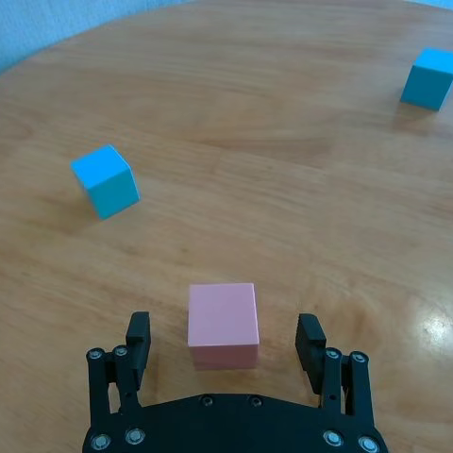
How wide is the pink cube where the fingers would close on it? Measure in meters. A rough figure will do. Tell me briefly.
The pink cube is approximately 0.03 m in width.

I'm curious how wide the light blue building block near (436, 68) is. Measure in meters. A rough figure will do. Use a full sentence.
The true width of the light blue building block near (436, 68) is 0.03 m.

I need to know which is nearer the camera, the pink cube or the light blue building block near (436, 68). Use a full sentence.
Between the pink cube and the light blue building block near (436, 68), the one closer to the camera is the pink cube.

